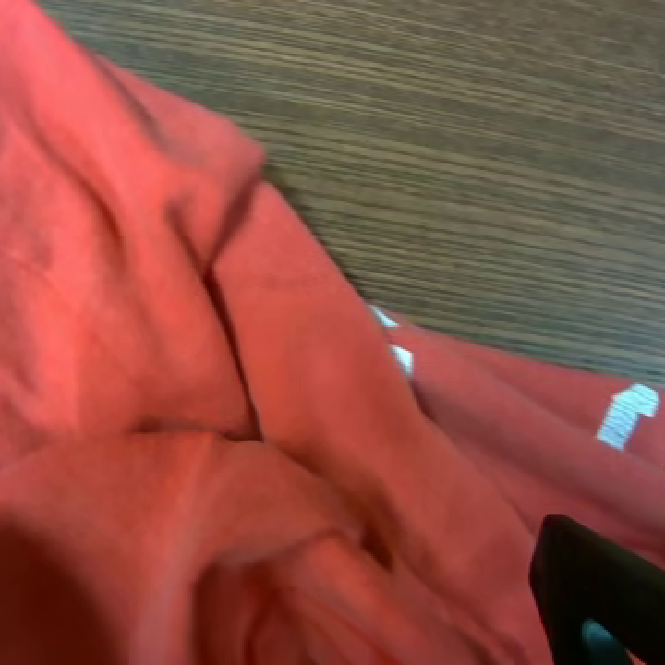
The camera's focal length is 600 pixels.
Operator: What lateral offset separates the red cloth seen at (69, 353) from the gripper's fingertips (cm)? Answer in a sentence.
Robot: For the fingers to line up with the red cloth seen at (69, 353), the hand should shift 4.1cm to the left.
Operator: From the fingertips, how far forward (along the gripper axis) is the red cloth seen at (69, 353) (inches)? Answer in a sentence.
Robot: Along the tool axis, the red cloth seen at (69, 353) sits beyond the tool tip by 2.1in.
